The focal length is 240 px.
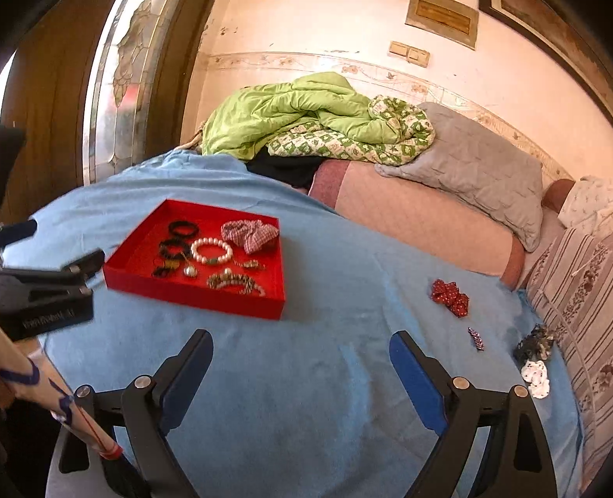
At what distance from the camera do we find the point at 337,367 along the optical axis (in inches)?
9.47

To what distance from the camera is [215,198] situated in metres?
0.545

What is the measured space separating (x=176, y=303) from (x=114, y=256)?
11.3 cm

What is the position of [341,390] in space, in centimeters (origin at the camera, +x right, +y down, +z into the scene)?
(3.7, 14.4, 21.2)

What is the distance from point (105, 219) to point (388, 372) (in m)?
0.550

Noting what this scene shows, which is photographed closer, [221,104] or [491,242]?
[491,242]

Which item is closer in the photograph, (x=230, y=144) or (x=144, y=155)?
(x=230, y=144)

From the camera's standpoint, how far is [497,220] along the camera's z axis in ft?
2.028

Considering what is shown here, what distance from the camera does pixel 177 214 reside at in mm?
427

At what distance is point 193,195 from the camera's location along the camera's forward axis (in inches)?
20.46

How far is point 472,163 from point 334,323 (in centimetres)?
71.1

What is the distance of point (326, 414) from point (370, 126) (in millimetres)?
739

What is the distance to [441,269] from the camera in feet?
1.892

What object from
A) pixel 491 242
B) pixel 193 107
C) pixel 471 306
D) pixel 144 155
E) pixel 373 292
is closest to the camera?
pixel 373 292

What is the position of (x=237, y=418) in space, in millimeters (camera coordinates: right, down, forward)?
(-59, 144, 160)

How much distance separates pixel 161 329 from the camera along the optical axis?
8.44 inches

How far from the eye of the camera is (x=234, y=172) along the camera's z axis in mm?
662

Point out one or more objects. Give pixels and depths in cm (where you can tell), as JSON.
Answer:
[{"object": "small dark beaded clip", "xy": [476, 338], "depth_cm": 33.5}, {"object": "white patterned scrunchie", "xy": [536, 379]}, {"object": "blue woven cloth", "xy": [305, 367], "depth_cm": 23.1}, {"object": "dark mottled scrunchie", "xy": [535, 343]}, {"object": "red spotted fabric scrunchie", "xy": [450, 297], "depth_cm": 39.5}]
